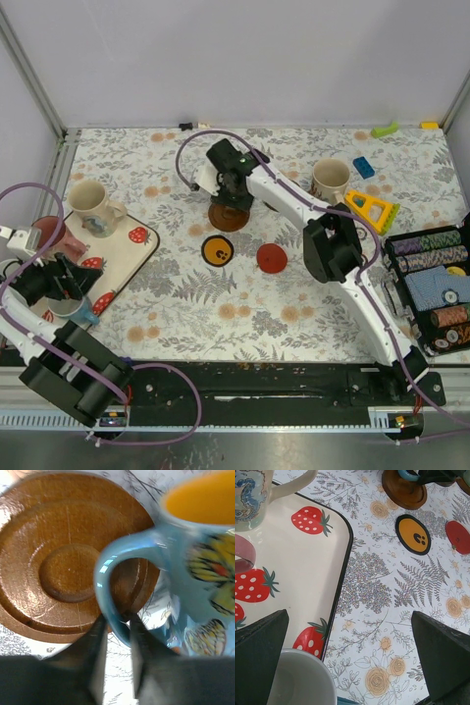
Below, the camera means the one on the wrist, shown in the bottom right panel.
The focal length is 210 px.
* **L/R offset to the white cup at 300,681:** left 5.4 cm
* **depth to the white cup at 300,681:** 22.7 cm
